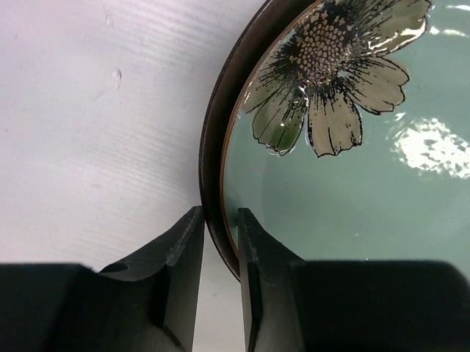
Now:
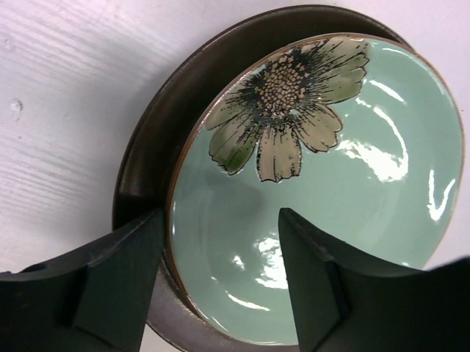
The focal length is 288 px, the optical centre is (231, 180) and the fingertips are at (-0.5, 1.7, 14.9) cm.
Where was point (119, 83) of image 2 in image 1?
[198, 45]
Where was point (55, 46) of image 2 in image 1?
[144, 16]
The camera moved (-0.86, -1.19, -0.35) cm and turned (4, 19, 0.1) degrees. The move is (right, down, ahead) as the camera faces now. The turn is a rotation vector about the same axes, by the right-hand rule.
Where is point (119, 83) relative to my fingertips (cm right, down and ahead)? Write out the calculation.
Same point in image 1: (198, 45)
Lens distortion: small
With the camera's turn undone = (198, 45) rotated by (-4, -19, -0.1) degrees = (96, 57)
Shift in y = 57 - 83 = -26 px
Pixels from centre = 57 - 180 = -123 px
Depth = (focal length * move down - pixels from centre * move ahead) / shift = (288 * (-1.19) - (-123) * (-0.35)) / (-26) = (-342.72 - 43.05) / (-26) = -385.77 / (-26) = 14.8 cm
Right of the camera = (x - centre x) * depth / focal length = (119 - 231) * 14.8 / 288 = -5.8 cm
Down from the camera = (y - centre y) * depth / focal length = (83 - 180) * 14.8 / 288 = -5.0 cm
From the fingertips = (right, down, depth) - fingertips = (-5.8, -5.0, 14.8) - (-0.5, 1.7, 14.9) = (-5.3, -6.7, -0.1) cm
Between the fingers? no
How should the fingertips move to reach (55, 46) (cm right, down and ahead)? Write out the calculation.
Same point in image 1: (144, 16)
Lens distortion: small
With the camera's turn undone = (144, 16) rotated by (-4, -19, -0.1) degrees = (29, 16)
Shift in y = 16 - 46 = -30 px
Pixels from centre = 16 - 180 = -164 px
Depth = (focal length * move down - pixels from centre * move ahead) / shift = (288 * (-1.19) - (-164) * (-0.35)) / (-30) = (-342.72 - 57.4) / (-30) = -400.12 / (-30) = 13.3 cm
Right of the camera ~ -8.3 cm
Down from the camera ~ -6.3 cm
From the fingertips = (right, down, depth) - fingertips = (-8.3, -6.3, 13.3) - (-0.5, 1.7, 14.9) = (-7.8, -8.0, -1.6) cm
Between the fingers? no
